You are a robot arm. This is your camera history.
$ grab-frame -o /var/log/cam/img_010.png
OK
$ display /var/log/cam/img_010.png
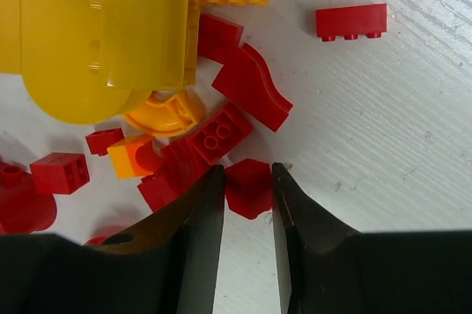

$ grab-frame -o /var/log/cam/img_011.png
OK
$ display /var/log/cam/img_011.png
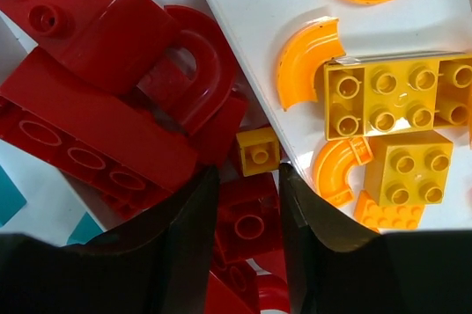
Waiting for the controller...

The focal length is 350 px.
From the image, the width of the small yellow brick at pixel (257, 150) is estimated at 1.8 centimetres.
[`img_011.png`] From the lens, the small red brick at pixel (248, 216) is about 15.8 centimetres away.
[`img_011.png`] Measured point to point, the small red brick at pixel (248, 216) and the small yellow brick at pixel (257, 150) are 3.4 centimetres apart.
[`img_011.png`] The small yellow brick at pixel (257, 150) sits 14.5 centimetres from the camera.
